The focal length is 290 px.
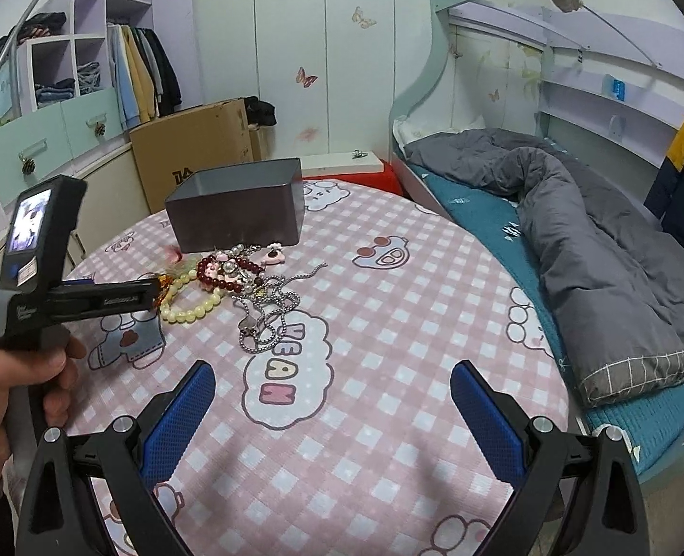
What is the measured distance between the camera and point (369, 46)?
4.249 feet

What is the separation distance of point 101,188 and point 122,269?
798 millimetres

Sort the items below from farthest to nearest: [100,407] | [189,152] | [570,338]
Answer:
[189,152], [570,338], [100,407]

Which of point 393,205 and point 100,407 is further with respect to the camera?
point 393,205

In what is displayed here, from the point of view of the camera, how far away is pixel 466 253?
0.285 m

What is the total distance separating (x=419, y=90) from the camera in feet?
4.802

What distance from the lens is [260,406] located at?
165mm

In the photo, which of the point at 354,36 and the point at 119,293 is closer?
the point at 119,293

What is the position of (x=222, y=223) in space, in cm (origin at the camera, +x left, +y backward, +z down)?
(12.3, -28.5, -5.6)

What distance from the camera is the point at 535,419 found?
65mm

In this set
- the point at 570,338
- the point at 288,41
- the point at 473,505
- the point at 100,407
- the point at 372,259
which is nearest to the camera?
the point at 473,505

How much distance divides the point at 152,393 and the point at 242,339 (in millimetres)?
82

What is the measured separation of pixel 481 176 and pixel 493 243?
0.443 metres

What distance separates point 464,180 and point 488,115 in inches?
35.56

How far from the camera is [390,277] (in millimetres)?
259

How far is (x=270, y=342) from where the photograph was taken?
20.6 centimetres

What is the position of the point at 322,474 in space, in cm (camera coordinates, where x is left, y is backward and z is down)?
(0.9, -13.1, 10.4)

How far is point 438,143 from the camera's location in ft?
4.418

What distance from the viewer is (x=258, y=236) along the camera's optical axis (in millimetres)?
296

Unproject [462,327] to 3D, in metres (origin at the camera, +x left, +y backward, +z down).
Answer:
(-0.092, -0.209, 0.038)

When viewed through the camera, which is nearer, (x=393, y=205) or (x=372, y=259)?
(x=372, y=259)

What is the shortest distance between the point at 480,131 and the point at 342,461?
1710 millimetres

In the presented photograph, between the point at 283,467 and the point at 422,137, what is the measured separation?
5.438ft
